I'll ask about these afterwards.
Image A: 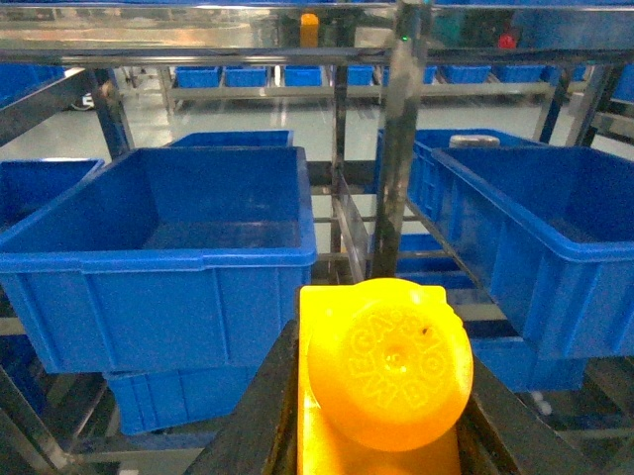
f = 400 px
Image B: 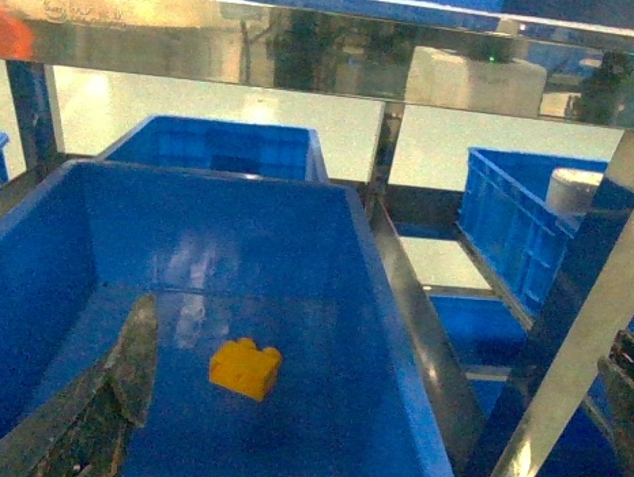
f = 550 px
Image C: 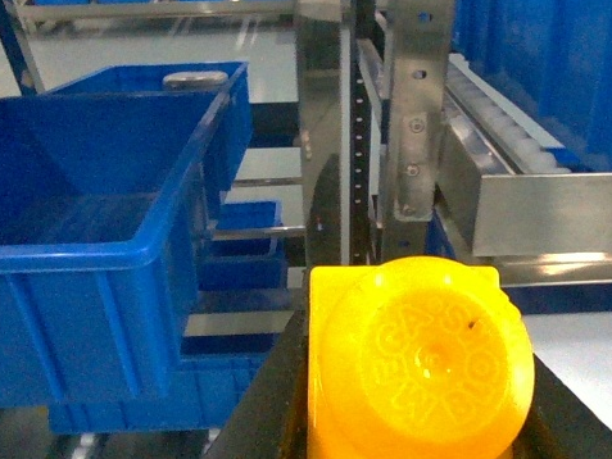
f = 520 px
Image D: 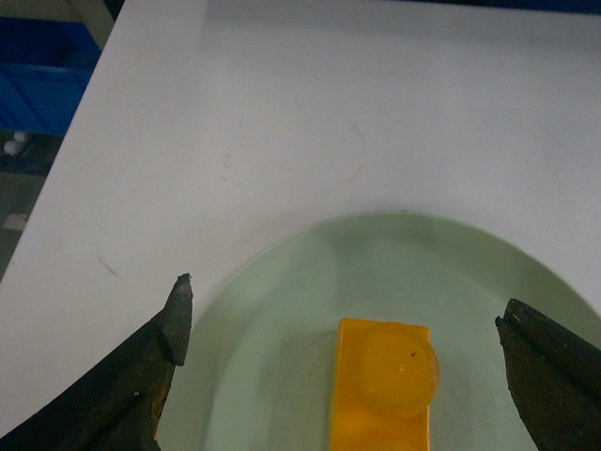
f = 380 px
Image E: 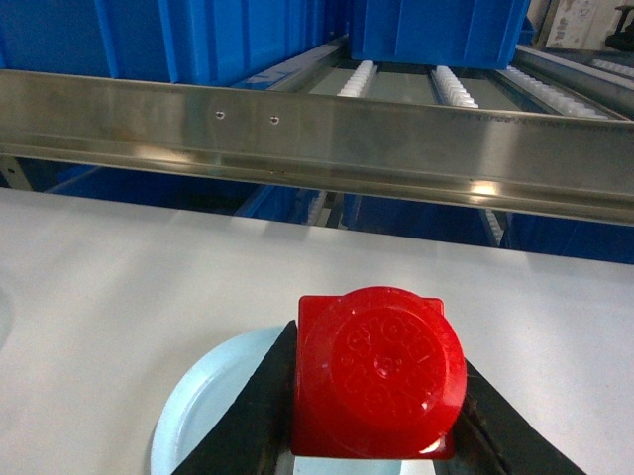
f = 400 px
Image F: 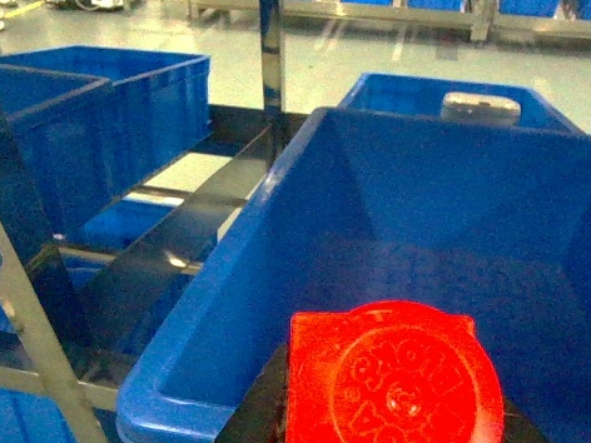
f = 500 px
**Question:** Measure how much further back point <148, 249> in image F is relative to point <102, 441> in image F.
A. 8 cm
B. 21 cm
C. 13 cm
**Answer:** A

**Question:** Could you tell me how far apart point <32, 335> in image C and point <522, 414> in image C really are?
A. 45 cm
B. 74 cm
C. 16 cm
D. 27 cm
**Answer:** A

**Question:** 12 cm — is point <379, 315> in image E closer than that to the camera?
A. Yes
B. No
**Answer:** A

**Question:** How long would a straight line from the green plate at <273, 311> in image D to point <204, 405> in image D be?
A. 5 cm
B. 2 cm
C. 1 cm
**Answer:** A

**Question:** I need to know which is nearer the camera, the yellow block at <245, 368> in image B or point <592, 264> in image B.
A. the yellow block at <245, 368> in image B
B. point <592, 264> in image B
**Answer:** B

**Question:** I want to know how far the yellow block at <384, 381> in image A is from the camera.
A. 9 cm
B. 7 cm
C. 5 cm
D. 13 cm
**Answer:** B

